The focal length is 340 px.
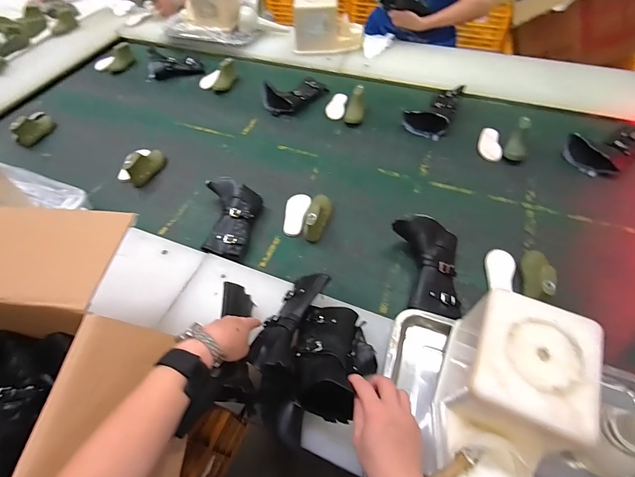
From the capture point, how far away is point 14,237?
1.803ft

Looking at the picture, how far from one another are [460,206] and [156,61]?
1.180 metres

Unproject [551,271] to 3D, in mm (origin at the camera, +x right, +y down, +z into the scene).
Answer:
(436, 62, 658)

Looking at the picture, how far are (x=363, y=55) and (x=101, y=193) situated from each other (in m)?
0.962

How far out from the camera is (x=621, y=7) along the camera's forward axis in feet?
3.855

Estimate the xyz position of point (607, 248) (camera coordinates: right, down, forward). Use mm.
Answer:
(598, 19, 733)

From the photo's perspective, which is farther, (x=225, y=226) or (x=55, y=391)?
(x=225, y=226)

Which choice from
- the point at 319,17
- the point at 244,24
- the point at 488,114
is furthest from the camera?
the point at 244,24

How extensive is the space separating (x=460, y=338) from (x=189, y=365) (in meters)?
0.425

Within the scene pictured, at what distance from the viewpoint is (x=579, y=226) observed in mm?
765

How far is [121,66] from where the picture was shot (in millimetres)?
1288

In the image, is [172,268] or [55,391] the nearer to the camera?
[55,391]

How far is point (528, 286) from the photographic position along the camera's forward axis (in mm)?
671

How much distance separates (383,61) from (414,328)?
3.149ft

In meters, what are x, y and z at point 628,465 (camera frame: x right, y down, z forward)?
(0.423, 0.310, 0.488)

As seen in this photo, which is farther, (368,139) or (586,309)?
(368,139)

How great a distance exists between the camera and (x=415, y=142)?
3.307 ft

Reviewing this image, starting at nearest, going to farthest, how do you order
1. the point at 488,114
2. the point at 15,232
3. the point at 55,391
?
the point at 55,391
the point at 15,232
the point at 488,114

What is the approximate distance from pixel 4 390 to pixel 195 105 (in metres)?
0.960

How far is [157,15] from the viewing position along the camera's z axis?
1438 millimetres

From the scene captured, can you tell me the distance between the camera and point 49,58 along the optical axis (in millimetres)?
1277

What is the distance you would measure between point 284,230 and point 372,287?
9.73 inches

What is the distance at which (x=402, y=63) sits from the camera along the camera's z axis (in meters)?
1.191
